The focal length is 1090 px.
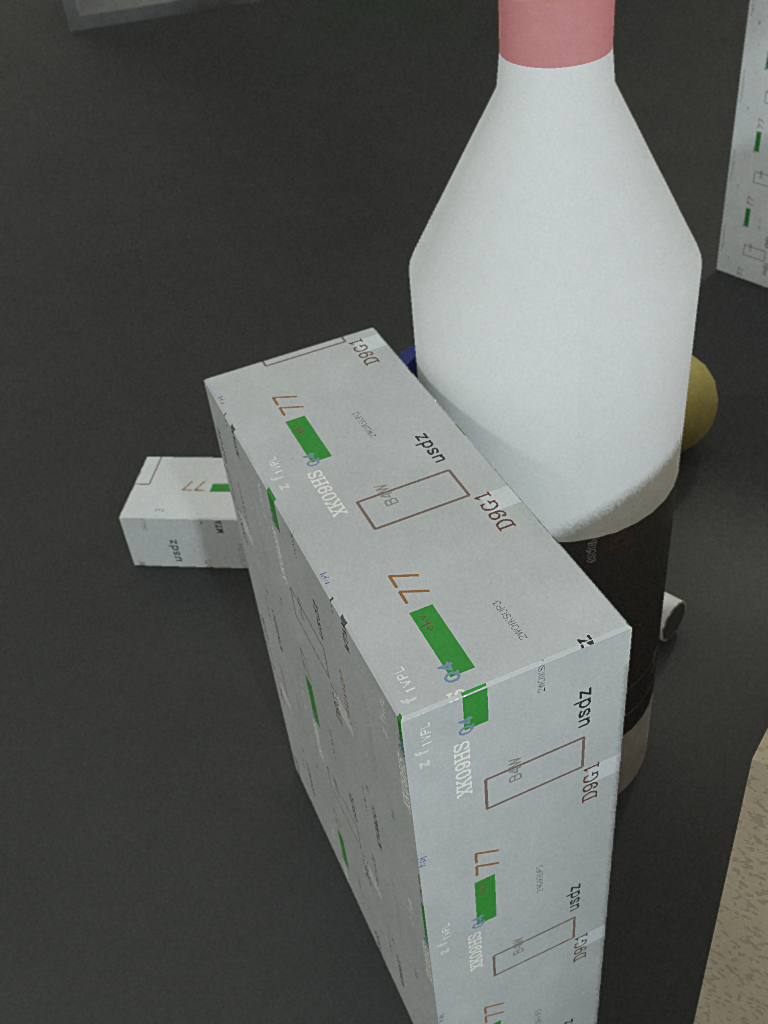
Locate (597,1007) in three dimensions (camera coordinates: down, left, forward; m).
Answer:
(0.172, -0.074, 0.378)

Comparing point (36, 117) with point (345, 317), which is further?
point (36, 117)

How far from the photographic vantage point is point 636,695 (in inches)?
16.55

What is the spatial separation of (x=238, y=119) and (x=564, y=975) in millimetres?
913

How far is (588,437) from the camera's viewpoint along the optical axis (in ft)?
1.061

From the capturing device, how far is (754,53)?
2.188 ft

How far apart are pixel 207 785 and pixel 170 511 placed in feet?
0.501

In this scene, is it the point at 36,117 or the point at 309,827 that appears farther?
the point at 36,117

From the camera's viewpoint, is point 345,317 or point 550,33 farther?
point 345,317

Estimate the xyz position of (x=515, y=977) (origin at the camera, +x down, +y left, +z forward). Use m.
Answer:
(0.144, -0.041, 0.337)

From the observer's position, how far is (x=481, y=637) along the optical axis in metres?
0.252

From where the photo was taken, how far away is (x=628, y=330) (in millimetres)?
302

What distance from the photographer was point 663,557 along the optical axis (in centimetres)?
38.4

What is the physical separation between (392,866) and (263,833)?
6.12 inches

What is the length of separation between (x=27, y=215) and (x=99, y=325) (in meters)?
0.220

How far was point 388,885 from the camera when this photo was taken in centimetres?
33.6

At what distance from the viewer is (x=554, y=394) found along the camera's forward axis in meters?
0.313

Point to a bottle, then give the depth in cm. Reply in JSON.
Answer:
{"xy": [568, 315], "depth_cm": 29.8}
